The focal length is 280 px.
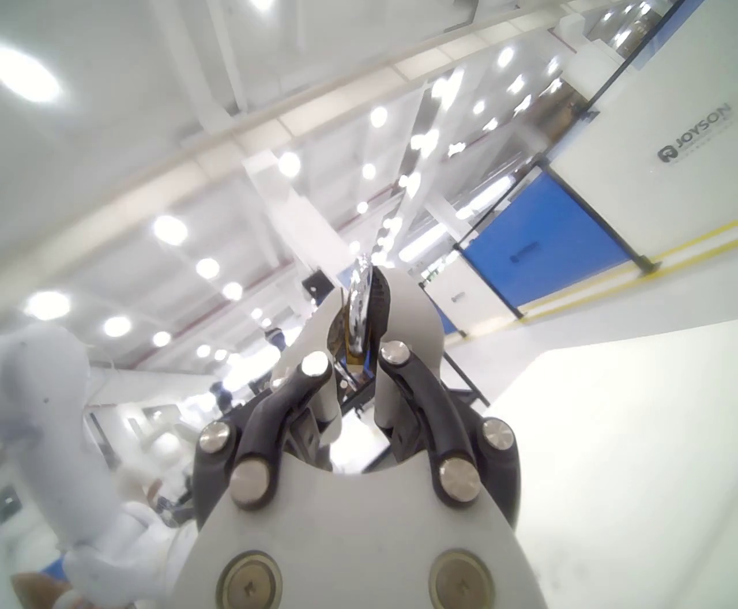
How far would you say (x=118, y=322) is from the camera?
3378mm

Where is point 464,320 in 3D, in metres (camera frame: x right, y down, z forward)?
(1.440, 0.408, 4.206)

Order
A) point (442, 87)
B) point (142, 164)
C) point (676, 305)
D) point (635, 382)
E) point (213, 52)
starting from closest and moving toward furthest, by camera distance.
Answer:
point (635, 382) < point (676, 305) < point (213, 52) < point (142, 164) < point (442, 87)

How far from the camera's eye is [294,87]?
102.88 inches

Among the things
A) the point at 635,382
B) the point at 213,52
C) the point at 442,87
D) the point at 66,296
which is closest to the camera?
the point at 635,382

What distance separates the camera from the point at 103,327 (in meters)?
3.268

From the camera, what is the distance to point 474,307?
12.579 feet

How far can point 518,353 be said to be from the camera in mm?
2557

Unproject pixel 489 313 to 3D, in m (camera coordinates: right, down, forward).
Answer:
(1.597, 0.259, 3.694)

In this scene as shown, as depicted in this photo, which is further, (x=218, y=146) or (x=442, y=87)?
(x=442, y=87)

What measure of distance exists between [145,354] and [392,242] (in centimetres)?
461.3

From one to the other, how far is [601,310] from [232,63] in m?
3.444

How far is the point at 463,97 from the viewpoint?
3488 millimetres

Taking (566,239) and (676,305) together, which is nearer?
(676,305)

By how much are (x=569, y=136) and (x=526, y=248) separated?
110.9 centimetres

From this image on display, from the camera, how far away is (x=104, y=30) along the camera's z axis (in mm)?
1473

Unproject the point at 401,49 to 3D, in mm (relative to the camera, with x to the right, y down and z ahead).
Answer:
(350, -2700, 2936)

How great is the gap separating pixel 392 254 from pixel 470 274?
237.6cm

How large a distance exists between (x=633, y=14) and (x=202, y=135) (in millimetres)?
5494

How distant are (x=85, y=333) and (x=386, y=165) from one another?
14.738 feet

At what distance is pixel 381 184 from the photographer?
14.400 ft

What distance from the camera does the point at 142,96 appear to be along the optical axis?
1899 mm

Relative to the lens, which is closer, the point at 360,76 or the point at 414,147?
the point at 360,76
